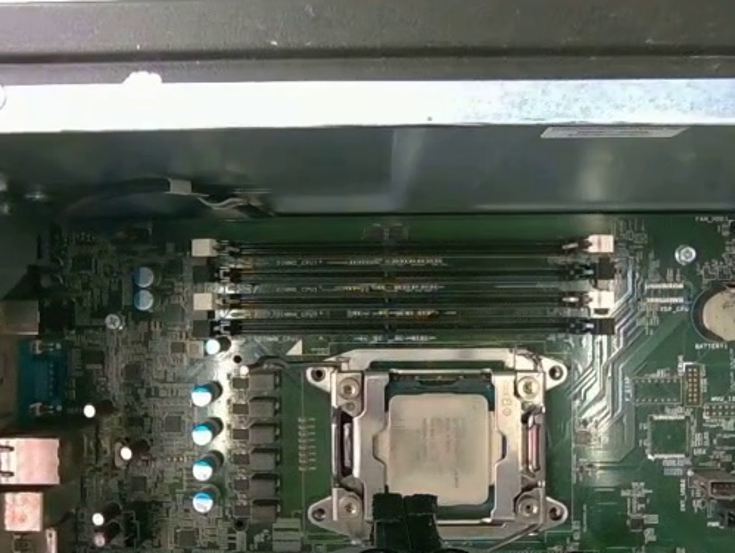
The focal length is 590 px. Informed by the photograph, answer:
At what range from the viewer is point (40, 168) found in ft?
0.523

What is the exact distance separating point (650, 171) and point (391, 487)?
143 millimetres

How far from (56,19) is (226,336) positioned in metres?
0.157

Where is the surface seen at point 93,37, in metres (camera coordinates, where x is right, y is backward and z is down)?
(-0.039, -0.084, -0.034)

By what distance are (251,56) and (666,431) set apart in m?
0.219

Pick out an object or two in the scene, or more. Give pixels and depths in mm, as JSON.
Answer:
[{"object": "cpu", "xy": [435, 443], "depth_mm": 222}, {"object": "green board", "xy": [663, 378], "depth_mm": 230}, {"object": "cover", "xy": [357, 443], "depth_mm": 224}, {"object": "socket", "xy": [541, 510], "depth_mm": 223}]

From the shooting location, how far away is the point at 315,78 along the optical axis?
0.085 m

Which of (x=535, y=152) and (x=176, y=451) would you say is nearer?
(x=535, y=152)

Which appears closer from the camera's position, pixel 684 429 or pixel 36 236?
pixel 36 236

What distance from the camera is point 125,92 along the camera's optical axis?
0.085 meters

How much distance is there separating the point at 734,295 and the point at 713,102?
0.173 m

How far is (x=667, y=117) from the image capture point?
0.084 m

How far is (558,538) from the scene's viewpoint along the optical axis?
0.229 meters

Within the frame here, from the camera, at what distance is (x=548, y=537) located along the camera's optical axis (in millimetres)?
229

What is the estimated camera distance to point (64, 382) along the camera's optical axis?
23.1 cm

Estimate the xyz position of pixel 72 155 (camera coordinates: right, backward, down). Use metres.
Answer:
(-0.075, -0.148, -0.031)

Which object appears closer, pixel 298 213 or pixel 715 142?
pixel 715 142

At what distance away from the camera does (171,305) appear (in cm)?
23.3
